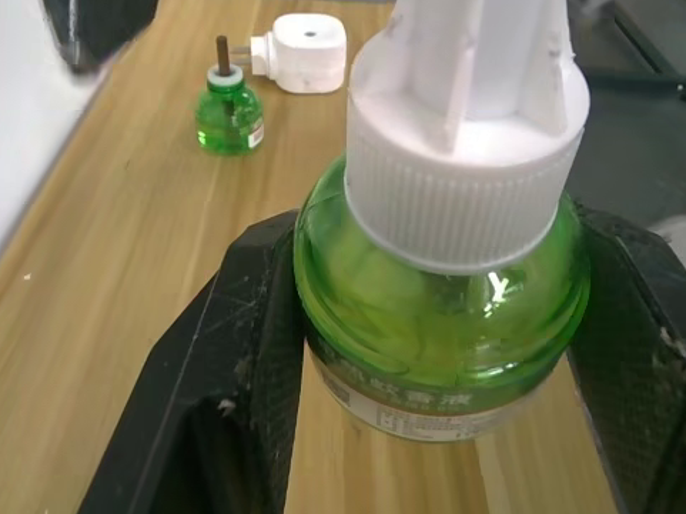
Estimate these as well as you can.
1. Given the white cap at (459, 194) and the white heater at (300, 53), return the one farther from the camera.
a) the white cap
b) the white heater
b) the white heater
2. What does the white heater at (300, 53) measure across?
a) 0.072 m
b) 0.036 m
a) 0.072 m
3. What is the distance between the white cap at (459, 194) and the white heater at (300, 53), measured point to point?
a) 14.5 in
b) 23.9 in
a) 14.5 in
